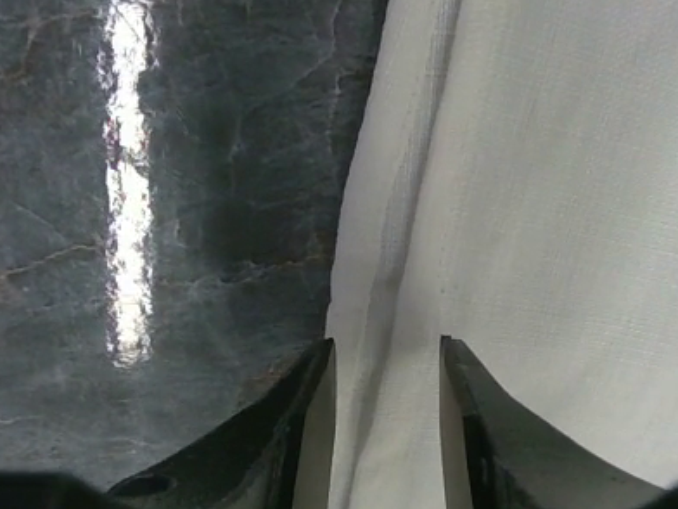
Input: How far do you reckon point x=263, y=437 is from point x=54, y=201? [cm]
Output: The segment joining point x=263, y=437 and point x=54, y=201 has a length of 7 centimeters.
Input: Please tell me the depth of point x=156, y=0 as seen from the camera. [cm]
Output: The depth of point x=156, y=0 is 13 centimeters.
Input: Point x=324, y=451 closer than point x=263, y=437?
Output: No
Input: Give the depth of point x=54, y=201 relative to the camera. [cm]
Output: Point x=54, y=201 is at a depth of 14 centimeters.
